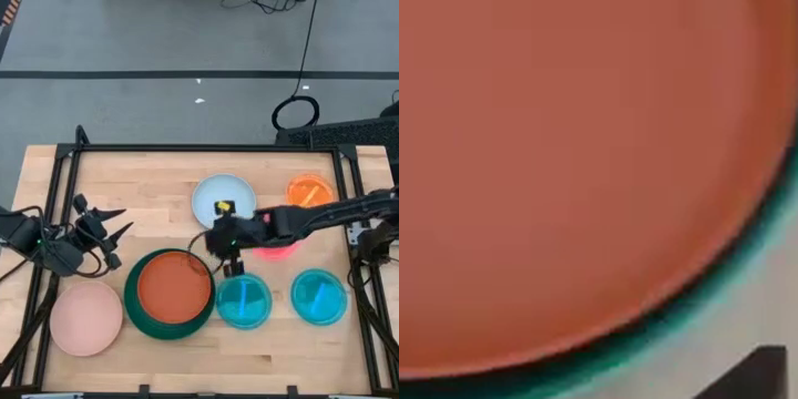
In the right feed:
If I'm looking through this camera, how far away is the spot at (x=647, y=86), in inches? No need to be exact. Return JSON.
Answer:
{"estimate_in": 9}
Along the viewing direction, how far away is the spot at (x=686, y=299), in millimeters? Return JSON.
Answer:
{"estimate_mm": 211}
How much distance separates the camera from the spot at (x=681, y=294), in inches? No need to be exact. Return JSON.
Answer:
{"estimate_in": 8}
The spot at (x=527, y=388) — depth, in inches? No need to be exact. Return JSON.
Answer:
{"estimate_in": 8}
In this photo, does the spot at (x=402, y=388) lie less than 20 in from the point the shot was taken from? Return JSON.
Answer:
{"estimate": true}
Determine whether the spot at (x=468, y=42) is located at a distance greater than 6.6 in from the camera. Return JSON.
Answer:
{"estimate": true}
